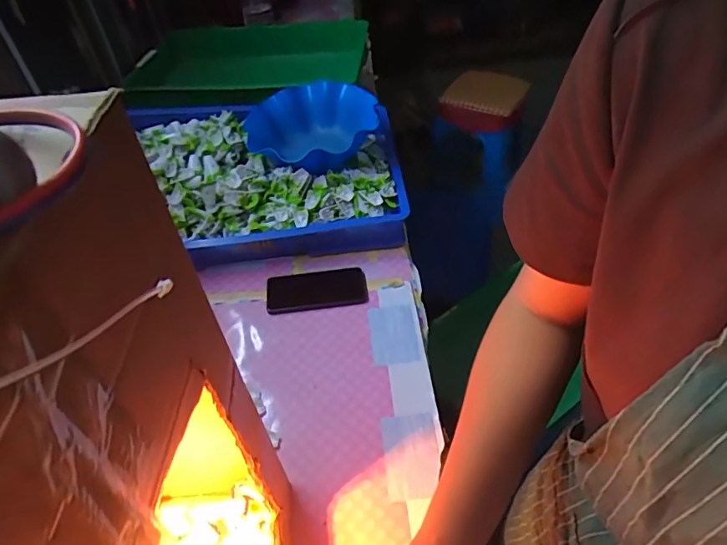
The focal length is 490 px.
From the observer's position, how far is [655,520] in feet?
0.811

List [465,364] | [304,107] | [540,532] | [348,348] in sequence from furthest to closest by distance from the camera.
[465,364] → [304,107] → [348,348] → [540,532]

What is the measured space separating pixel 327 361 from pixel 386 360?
0.087m

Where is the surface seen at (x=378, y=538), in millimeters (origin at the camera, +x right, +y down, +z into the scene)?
(17, 301, 549)

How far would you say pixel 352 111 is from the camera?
943 mm

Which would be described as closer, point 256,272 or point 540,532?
point 540,532

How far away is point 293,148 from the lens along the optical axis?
0.938 metres

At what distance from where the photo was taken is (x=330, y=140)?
0.958m

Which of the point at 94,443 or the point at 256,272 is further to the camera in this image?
the point at 256,272

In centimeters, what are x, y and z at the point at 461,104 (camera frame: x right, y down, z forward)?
(35.5, -60.8, 175.4)

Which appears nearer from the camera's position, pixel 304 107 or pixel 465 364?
pixel 304 107

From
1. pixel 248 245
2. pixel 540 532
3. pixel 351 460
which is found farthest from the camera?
pixel 248 245

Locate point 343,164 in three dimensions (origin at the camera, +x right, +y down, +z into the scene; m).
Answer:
(-0.035, -0.195, 0.876)

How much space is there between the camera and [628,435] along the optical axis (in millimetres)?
251

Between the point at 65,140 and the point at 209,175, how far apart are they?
26.23 inches

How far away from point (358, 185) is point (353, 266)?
141 millimetres

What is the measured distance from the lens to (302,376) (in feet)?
2.308

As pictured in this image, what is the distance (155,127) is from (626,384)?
935 mm

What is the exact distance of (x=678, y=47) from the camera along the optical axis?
0.635ft

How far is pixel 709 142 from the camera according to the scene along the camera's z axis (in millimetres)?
193

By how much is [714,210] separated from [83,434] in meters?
0.267

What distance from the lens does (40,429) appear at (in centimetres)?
16.1

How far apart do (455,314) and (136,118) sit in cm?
83.8
